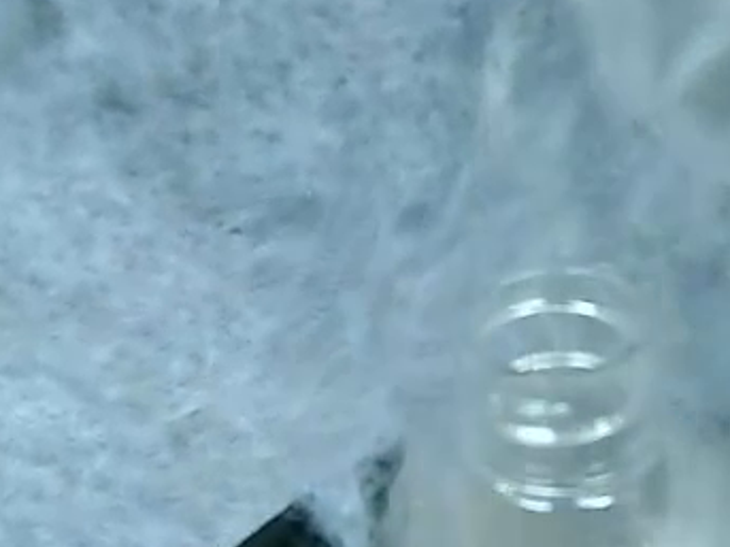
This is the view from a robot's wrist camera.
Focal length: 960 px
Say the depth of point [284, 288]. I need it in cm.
approximately 13.3 cm
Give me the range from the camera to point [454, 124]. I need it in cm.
approximately 10.7 cm
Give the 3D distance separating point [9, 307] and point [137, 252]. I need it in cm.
approximately 3.0 cm
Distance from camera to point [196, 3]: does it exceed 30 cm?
no
